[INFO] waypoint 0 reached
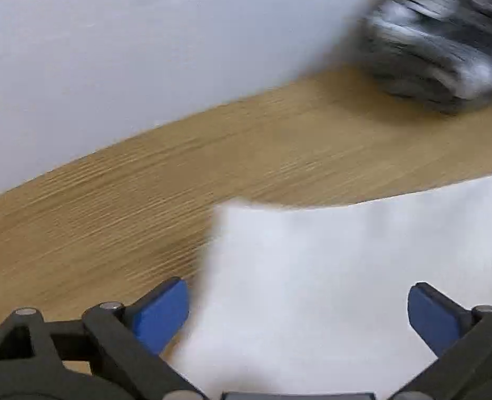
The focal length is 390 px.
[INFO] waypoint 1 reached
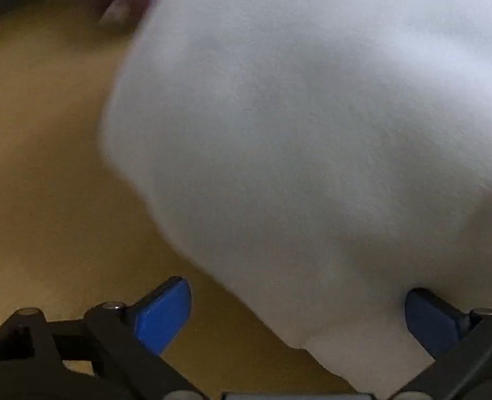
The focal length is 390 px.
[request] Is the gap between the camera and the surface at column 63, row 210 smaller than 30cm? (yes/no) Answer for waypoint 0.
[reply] No
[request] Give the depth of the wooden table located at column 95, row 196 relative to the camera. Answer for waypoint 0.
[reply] 40.7cm
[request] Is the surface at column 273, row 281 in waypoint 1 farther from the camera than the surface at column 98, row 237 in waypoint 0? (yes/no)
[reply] No
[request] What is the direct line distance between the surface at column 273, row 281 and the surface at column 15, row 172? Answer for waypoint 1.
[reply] 17.8cm
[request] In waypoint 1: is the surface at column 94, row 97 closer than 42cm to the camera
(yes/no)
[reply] Yes
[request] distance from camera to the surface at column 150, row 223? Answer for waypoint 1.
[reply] 20.9cm
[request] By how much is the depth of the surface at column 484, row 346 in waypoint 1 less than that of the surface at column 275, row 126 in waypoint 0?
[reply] 40.1cm
